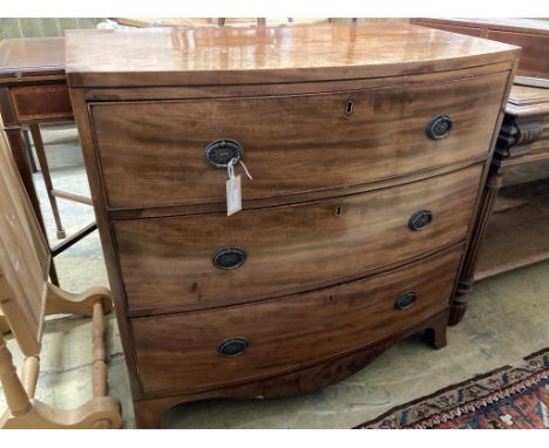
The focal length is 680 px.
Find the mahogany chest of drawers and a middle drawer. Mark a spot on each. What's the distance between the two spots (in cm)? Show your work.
Mahogany chest of drawers: at (306, 197), depth: about 144.0 cm
Middle drawer: at (289, 243), depth: about 149.0 cm
Offset in the image plane: about 10.5 cm
Depth offset = 149.0 - 144.0 = 5.0 cm
Straight-line distance = sqrt(offset in the image plane^2 + depth offset^2) = sqrt(10.5^2 + 5.0^2) = 11.6 cm
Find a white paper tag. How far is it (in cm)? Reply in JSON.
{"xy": [234, 196], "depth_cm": 135.3}
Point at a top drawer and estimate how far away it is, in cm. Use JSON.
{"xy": [287, 140], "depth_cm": 135.3}
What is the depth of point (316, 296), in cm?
160.4
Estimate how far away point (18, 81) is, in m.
1.651
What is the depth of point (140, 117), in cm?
124.9
